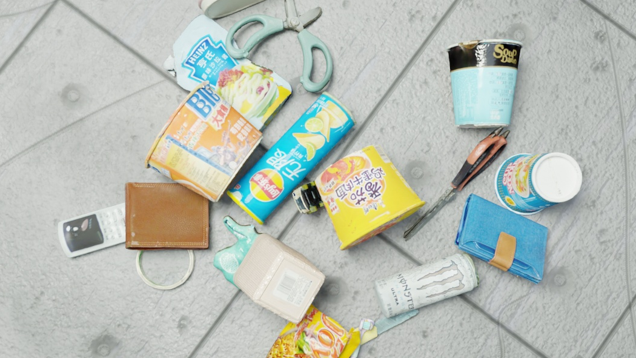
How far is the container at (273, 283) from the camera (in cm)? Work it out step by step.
Edge pixels: (243, 258), (313, 300)
True span across the line of sight ≈ 11.6 cm
Span in the image = √((313 − 243)² + (300 − 258)²) = 82 px
Focal length ≈ 560 px
Depth = focal length × true span / span in the image = 560 × 11.6 / 82 = 79.2 cm
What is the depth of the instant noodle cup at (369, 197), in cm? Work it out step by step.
Edge pixels: (339, 247), (425, 202)
True span across the line of sight ≈ 13.9 cm
Span in the image = √((425 − 339)² + (247 − 202)²) = 97 px
Depth = focal length × true span / span in the image = 560 × 13.9 / 97 = 80.2 cm
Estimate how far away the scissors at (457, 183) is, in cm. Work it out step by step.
Edge pixels: (507, 129), (405, 240)
True span across the line of sight ≈ 22.5 cm
Span in the image = √((507 − 405)² + (240 − 129)²) = 151 px
Depth = focal length × true span / span in the image = 560 × 22.5 / 151 = 83.4 cm
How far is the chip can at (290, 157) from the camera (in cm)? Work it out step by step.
Edge pixels: (343, 105), (243, 209)
True span across the line of sight ≈ 21.5 cm
Span in the image = √((343 − 243)² + (209 − 105)²) = 144 px
Depth = focal length × true span / span in the image = 560 × 21.5 / 144 = 83.6 cm
